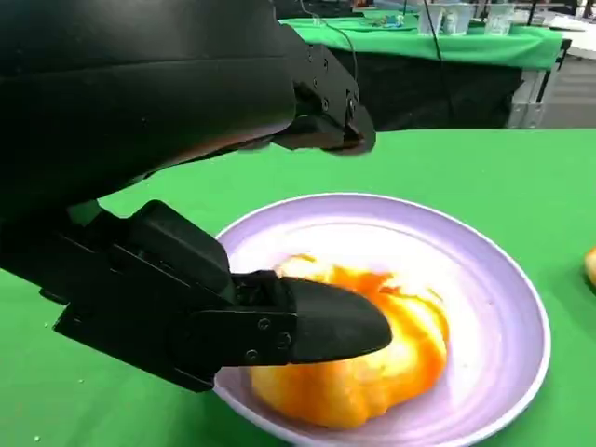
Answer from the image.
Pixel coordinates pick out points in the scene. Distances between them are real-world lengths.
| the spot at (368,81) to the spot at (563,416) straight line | 793 mm |
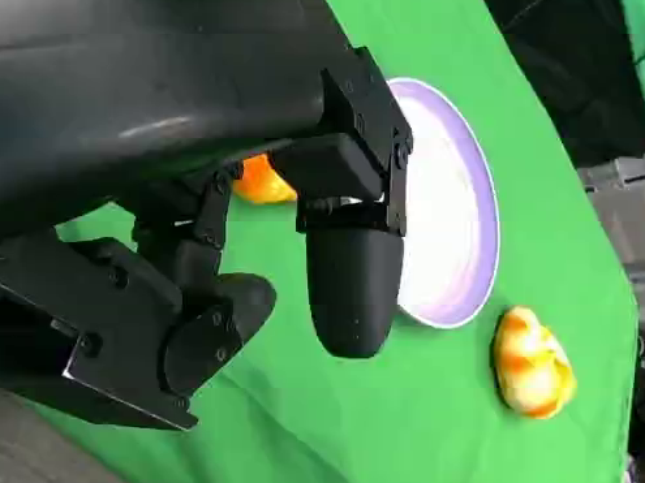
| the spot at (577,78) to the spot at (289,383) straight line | 943 mm |
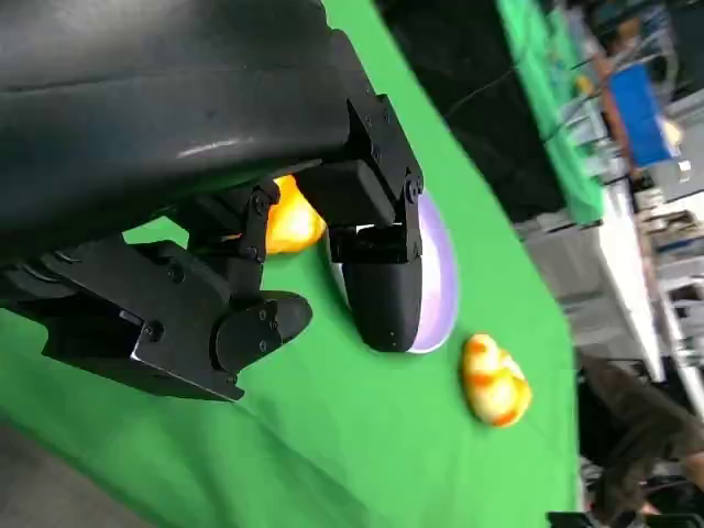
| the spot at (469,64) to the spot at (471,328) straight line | 689 mm |
